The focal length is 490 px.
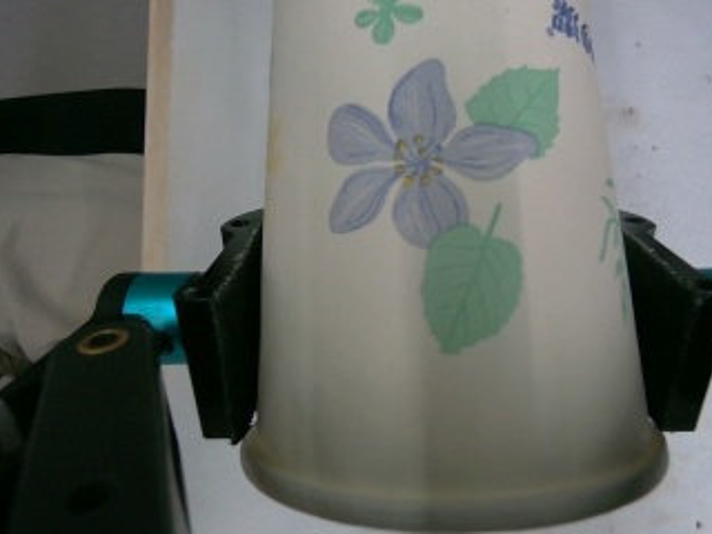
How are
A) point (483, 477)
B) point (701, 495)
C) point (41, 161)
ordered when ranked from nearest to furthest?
point (483, 477)
point (701, 495)
point (41, 161)

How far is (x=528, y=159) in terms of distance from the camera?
7.0cm

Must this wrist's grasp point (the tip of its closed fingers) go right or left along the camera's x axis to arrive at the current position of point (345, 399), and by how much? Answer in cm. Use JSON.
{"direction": "left", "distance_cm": 1.9}

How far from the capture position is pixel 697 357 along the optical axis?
0.072 metres

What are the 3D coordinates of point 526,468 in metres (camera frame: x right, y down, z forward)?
(0.022, 0.026, 0.062)

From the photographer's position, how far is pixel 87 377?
0.065 metres

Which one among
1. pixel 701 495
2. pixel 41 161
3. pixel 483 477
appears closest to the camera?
pixel 483 477

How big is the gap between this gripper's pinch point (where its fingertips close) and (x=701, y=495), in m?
0.150

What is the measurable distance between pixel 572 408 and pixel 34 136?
1.600ft

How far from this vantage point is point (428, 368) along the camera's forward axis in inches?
2.56

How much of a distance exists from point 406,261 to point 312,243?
0.050ft

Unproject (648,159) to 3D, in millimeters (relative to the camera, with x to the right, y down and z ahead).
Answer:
(130, -48, 204)

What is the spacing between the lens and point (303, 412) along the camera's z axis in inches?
2.83

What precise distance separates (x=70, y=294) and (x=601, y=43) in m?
0.354

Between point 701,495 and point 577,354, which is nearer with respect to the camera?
point 577,354

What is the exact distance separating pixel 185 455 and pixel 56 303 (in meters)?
0.212

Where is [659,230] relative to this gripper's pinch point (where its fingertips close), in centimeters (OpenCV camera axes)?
(11.2, -2.2, 8.5)

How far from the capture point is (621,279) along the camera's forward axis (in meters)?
0.075

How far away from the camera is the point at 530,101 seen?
7.1cm

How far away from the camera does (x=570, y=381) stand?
66 mm

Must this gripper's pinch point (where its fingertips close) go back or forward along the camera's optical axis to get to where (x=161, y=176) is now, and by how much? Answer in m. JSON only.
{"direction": "forward", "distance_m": 0.102}

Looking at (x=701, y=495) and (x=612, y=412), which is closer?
(x=612, y=412)

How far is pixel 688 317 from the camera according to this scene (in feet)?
0.230

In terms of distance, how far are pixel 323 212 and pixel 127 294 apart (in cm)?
3.6

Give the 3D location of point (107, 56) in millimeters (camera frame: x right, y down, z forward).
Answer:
(-463, -395, 940)

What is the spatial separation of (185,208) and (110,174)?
0.646 feet

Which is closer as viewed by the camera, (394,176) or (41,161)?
(394,176)
